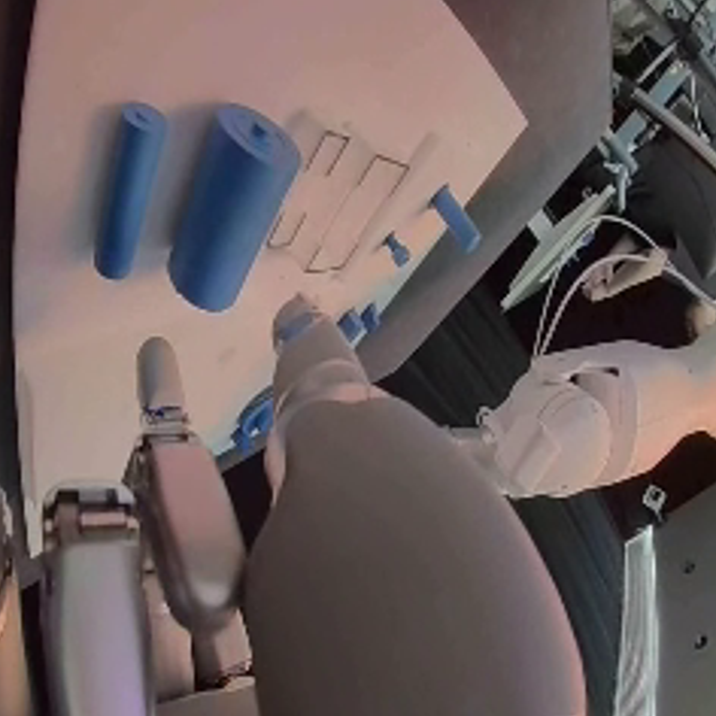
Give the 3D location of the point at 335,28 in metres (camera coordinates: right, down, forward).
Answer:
(-0.003, -0.102, 0.144)

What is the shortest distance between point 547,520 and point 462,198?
86.05 inches

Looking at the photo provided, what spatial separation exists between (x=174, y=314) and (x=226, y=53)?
110 mm

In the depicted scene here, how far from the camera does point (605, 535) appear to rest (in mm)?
2701

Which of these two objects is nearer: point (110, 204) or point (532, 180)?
point (110, 204)

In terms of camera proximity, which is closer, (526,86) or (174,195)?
(174,195)

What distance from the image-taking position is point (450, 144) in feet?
0.91

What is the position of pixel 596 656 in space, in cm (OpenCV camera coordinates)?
(144.8, 125.6, 191.8)

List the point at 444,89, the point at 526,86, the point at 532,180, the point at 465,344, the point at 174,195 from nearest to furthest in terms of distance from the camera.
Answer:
the point at 174,195 < the point at 444,89 < the point at 526,86 < the point at 532,180 < the point at 465,344

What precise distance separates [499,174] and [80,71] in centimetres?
40.4

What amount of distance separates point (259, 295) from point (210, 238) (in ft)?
0.36

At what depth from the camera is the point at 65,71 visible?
81mm

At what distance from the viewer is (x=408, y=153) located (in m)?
0.25

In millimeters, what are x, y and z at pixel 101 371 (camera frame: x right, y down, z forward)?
(-125, 2, 175)

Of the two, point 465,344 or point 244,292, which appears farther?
point 465,344

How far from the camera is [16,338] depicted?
120 millimetres

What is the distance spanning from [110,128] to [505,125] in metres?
0.32

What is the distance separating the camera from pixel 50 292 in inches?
4.78

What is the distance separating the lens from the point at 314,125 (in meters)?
0.16

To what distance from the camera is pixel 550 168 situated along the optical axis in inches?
21.84

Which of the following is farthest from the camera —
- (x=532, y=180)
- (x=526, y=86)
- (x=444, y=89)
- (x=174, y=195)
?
(x=532, y=180)

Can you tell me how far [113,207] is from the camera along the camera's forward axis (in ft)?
0.36

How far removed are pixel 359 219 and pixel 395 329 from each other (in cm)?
39.3
